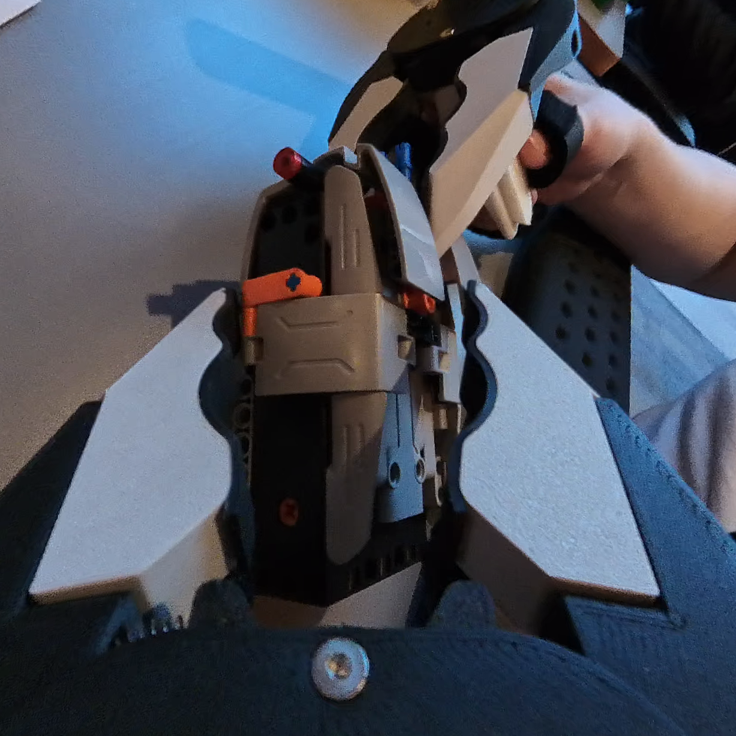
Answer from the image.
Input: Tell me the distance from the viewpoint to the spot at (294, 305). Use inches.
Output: 4.6 inches
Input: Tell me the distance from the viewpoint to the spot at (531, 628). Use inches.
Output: 2.7 inches
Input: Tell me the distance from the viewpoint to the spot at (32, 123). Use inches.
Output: 6.3 inches
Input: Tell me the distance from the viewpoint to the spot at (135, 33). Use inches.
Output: 7.9 inches
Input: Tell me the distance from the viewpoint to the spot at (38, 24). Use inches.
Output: 6.9 inches
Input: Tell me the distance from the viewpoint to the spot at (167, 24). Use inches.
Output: 8.4 inches
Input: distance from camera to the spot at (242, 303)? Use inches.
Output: 4.9 inches
